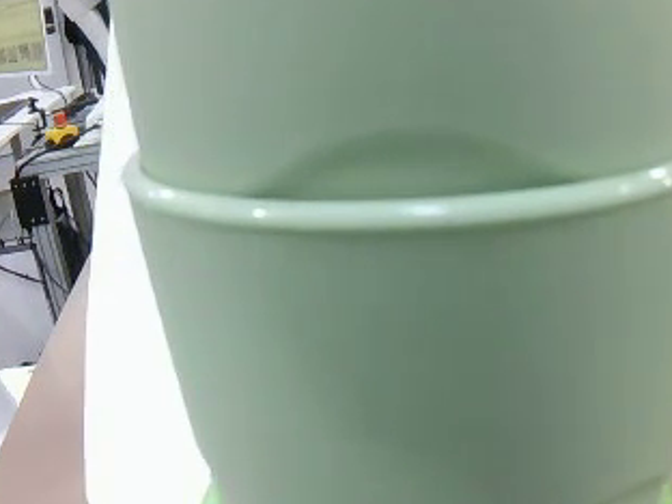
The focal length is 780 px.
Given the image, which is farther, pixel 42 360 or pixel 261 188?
pixel 42 360

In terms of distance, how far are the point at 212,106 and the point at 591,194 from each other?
35 mm

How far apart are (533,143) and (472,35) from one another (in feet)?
0.035

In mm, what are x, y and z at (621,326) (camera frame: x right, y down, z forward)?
(28, 7, 72)

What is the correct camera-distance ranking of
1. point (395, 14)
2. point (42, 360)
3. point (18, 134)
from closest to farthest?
point (395, 14) → point (42, 360) → point (18, 134)

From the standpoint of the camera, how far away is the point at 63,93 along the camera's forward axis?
3.125 metres

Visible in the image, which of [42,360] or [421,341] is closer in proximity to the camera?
[421,341]

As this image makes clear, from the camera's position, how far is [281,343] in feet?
0.241

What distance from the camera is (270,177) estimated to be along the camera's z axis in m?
0.068

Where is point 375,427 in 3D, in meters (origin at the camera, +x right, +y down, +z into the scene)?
(0.004, 0.017, 0.074)

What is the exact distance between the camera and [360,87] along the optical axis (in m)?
0.062

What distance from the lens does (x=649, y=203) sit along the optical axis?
6.7cm

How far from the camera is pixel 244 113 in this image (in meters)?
0.067

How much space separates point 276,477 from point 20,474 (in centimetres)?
51.1

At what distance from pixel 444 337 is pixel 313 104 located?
24mm

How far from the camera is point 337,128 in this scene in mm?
64

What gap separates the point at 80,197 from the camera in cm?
263.4

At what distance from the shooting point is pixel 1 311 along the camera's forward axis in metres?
2.447

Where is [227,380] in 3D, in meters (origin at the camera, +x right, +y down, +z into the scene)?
(-0.012, 0.014, 0.080)

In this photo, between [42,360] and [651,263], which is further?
[42,360]

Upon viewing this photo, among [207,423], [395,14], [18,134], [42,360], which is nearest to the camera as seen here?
[395,14]

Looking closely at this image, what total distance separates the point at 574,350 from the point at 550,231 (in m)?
0.013
